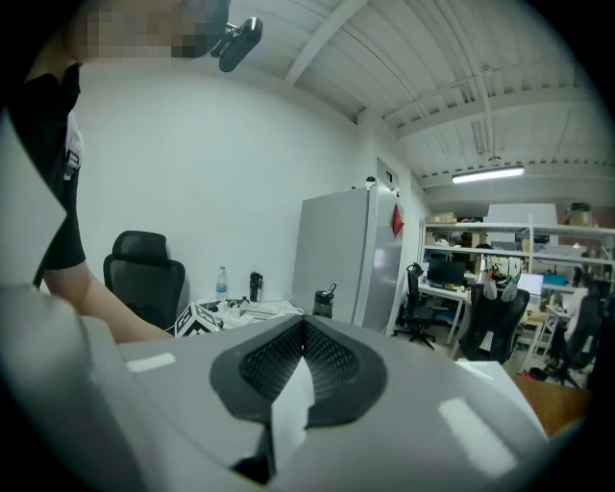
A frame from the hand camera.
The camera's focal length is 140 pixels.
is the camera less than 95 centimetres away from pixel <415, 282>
no
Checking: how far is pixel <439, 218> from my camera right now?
around 204.7 centimetres
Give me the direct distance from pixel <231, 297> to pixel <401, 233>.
around 120.3 centimetres
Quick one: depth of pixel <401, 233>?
around 84.4 centimetres
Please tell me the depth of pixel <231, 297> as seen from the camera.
around 87.9 centimetres
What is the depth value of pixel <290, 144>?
around 103.4 centimetres
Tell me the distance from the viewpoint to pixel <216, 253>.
around 83.0 centimetres
